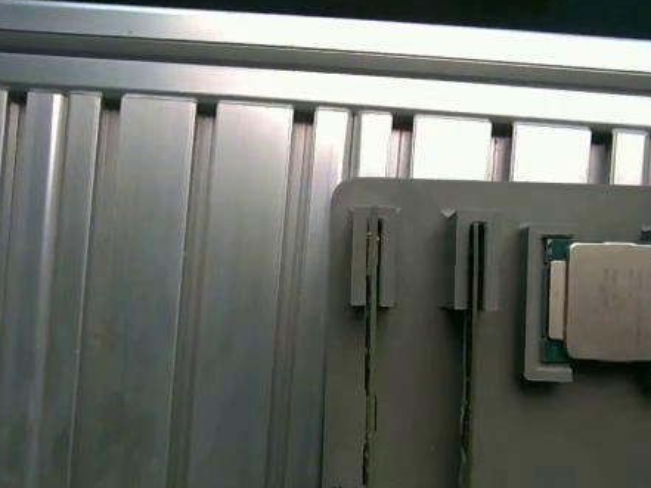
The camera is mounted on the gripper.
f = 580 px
(1) I'd like the distance from the camera to the spot at <87, 261>. A rough figure will do.
Solution: Approx. 24 cm
(2) What depth would a depth sensor at the camera report for the grey holder at <579, 471>? A rough figure will do.
Solution: Approx. 21 cm
(3) Tell me if the spot at <140, 255> is nearer to the camera than 10 cm. Yes or no?
Solution: No
